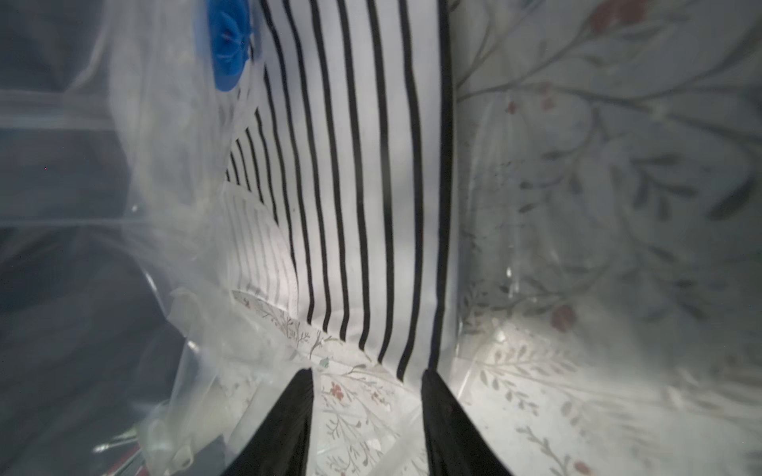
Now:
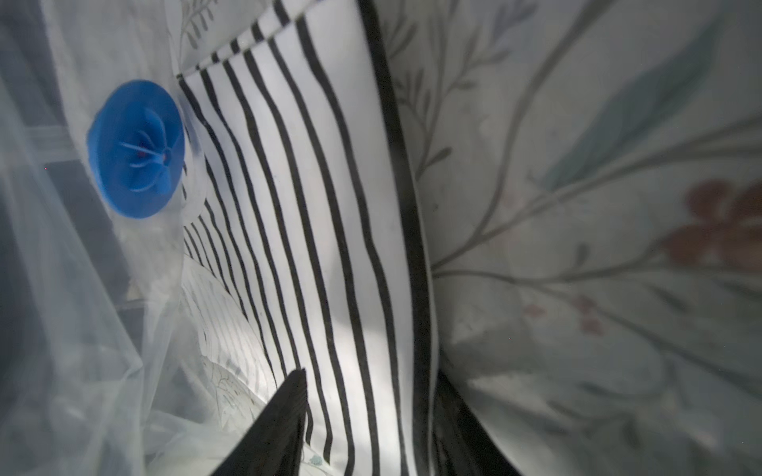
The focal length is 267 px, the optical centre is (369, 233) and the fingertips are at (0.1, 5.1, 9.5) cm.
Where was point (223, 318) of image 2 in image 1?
[249, 237]
